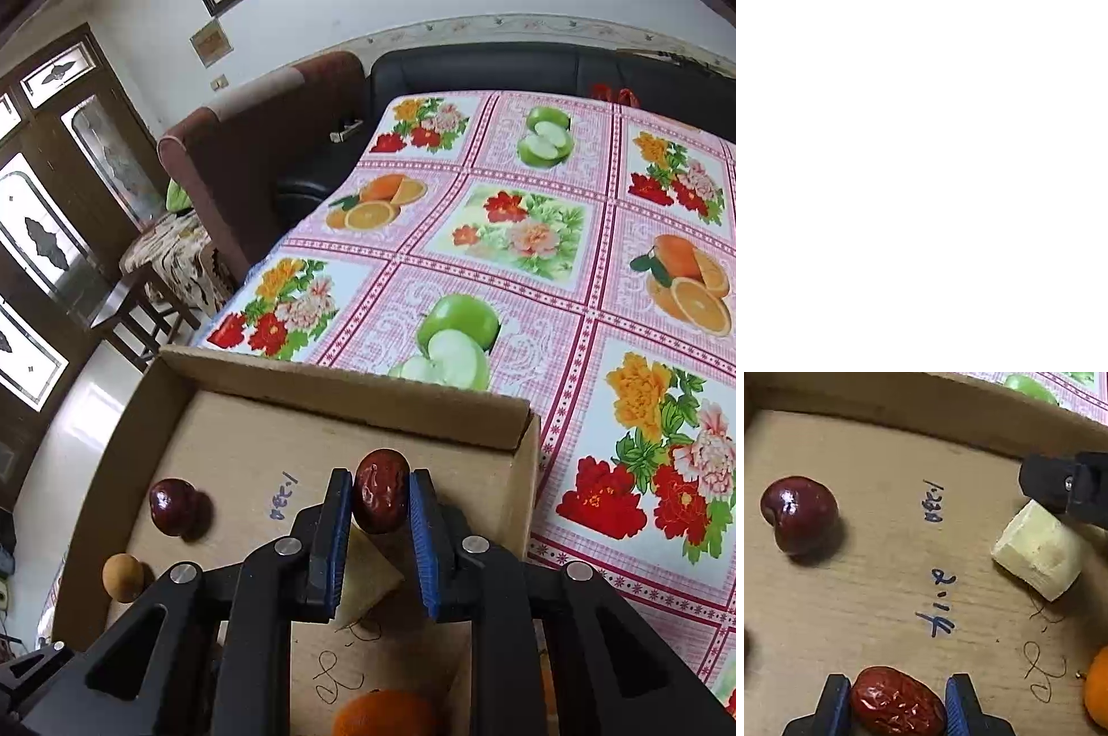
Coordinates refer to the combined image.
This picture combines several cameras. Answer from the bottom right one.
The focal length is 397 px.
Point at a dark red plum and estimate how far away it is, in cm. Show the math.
Position in the image: (800, 515)
Edges: (773, 526), (833, 496)
Apparent size = sqrt((833 - 773)^2 + (526 - 496)^2) = 67 px
Physical size ≈ 2.4 cm
Distance = focal length * physical size / apparent size = 397 * 2.4 / 67 = 14.2 cm
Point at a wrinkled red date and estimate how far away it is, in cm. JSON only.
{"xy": [896, 719], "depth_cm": 11.3}
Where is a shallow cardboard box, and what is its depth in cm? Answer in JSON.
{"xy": [815, 376], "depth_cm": 16.7}
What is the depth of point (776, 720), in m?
0.122
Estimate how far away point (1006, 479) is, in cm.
18.6
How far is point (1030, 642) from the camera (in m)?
0.149
